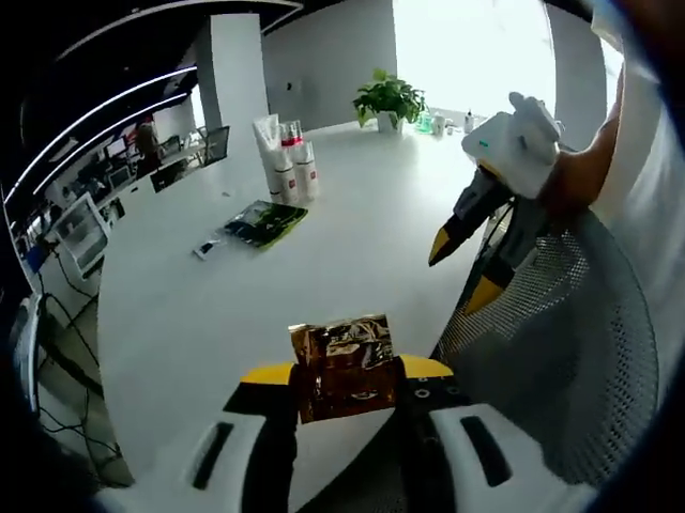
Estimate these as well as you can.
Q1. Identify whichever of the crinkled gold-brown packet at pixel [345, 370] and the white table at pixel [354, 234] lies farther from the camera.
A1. Looks like the white table.

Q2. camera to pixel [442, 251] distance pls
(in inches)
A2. The camera is 9.3 in from pixel [442, 251].

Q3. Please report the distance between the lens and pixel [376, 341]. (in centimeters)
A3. Close to 11.7 cm.

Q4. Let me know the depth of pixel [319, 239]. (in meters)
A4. Roughly 0.335 m.

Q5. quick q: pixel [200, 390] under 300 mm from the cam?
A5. yes

